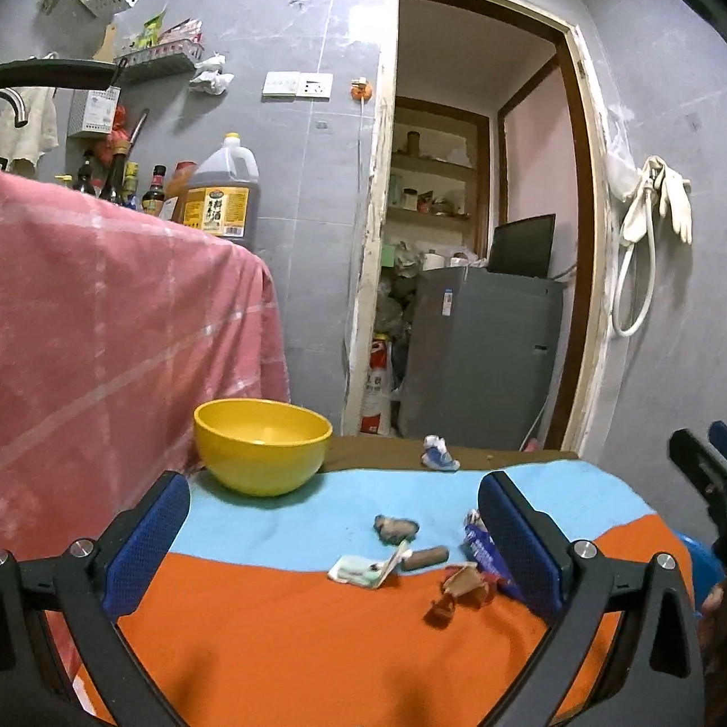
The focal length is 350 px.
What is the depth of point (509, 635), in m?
0.145
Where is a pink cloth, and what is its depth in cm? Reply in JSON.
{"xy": [58, 332], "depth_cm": 13.4}
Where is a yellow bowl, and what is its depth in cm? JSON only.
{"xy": [261, 446], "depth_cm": 26.8}
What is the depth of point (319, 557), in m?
0.234
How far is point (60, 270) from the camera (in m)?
0.127
